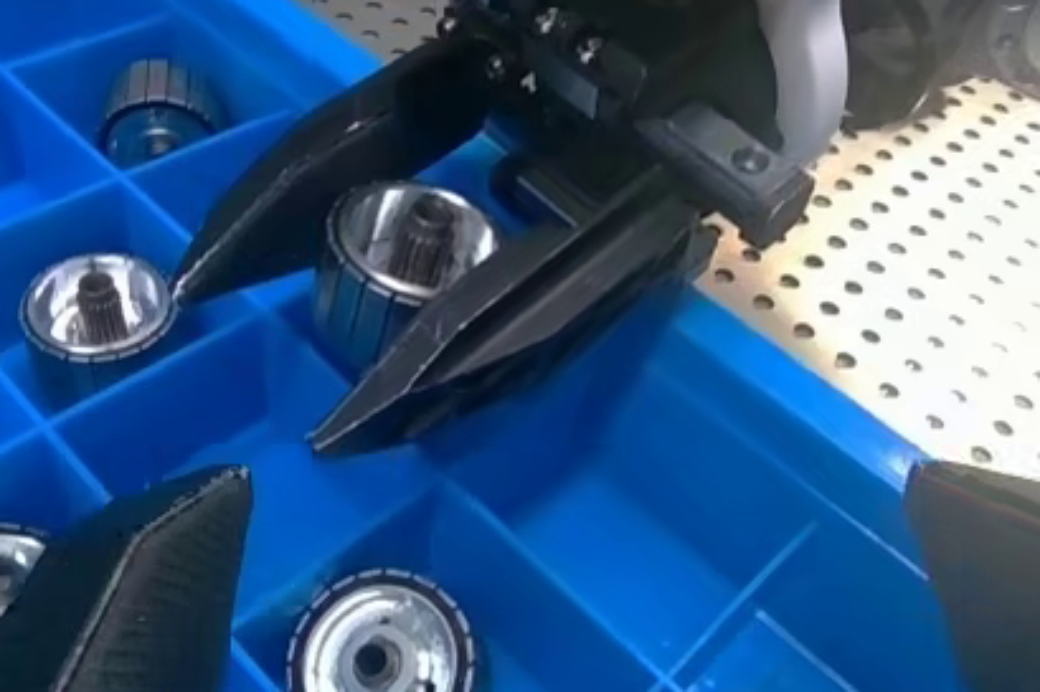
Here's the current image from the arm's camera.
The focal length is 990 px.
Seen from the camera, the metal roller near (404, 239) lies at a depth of 18 cm.
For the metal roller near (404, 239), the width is 3 cm.
